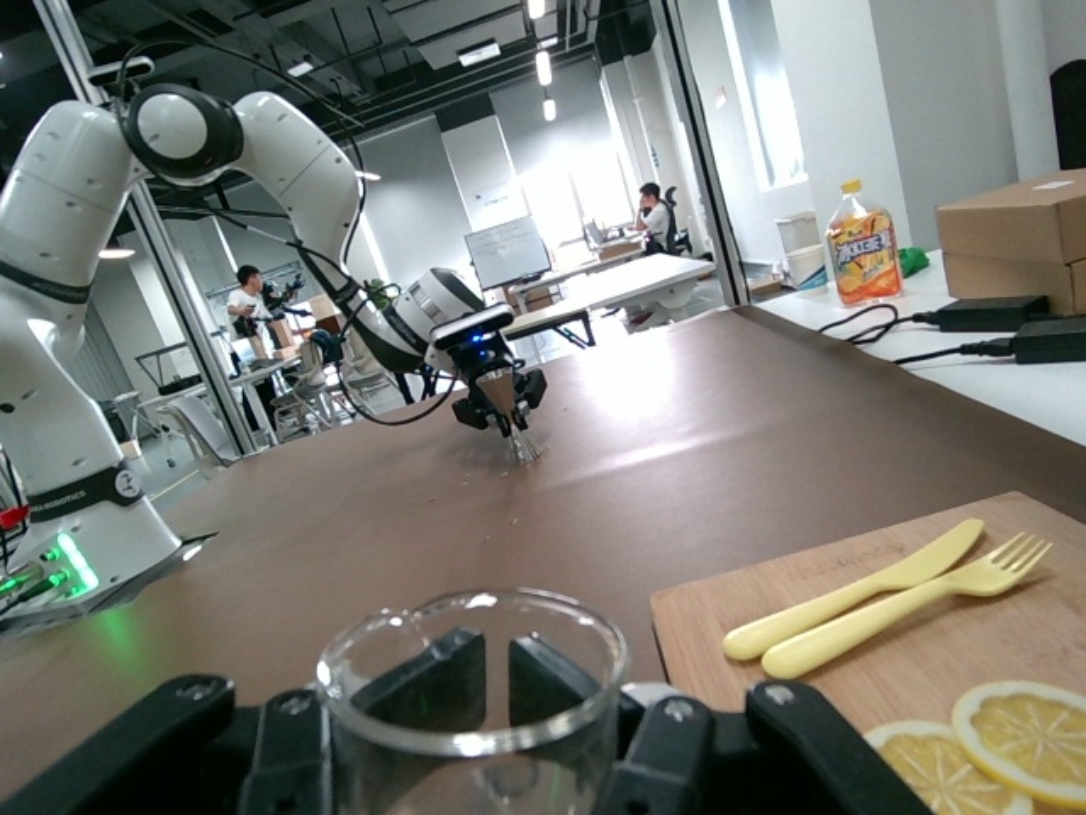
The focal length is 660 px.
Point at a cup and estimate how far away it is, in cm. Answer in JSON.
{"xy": [472, 703], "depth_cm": 13.1}
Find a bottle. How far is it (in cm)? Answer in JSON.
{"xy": [861, 238], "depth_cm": 105.0}
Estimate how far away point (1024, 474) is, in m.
0.445
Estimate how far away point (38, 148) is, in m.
0.746
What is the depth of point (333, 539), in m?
0.766
